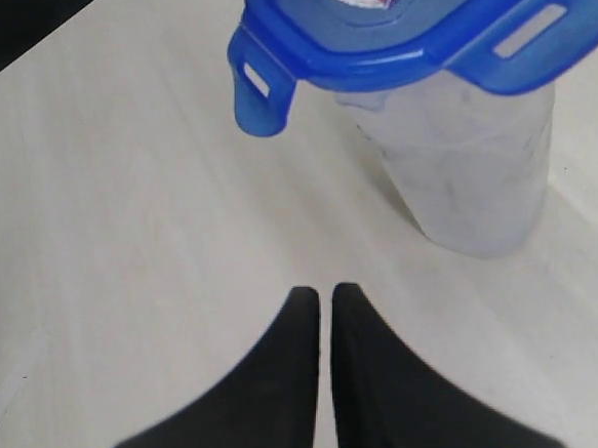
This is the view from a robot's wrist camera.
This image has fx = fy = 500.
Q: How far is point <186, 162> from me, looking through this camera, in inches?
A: It's 15.3 inches away.
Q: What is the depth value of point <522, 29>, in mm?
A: Roughly 118 millimetres from the viewpoint.
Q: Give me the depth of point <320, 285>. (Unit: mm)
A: 302 millimetres from the camera.
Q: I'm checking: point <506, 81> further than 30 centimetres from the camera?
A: No.
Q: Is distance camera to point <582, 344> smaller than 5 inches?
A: No.
